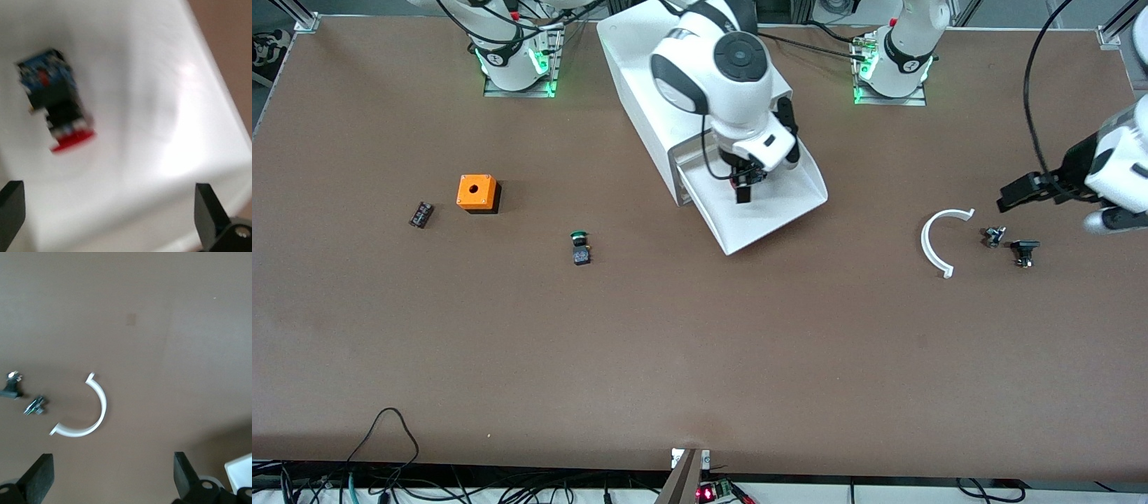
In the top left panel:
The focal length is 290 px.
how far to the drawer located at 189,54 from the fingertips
5.5 inches.
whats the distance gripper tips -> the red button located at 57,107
3.8 inches.
